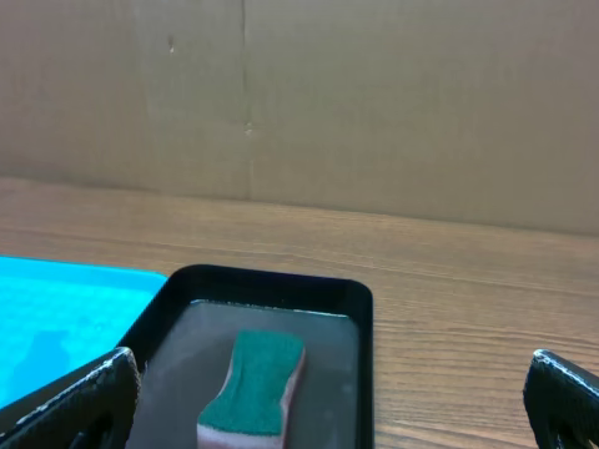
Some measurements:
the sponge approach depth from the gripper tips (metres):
0.112
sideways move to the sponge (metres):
left: 0.057
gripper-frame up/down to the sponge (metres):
down: 0.151
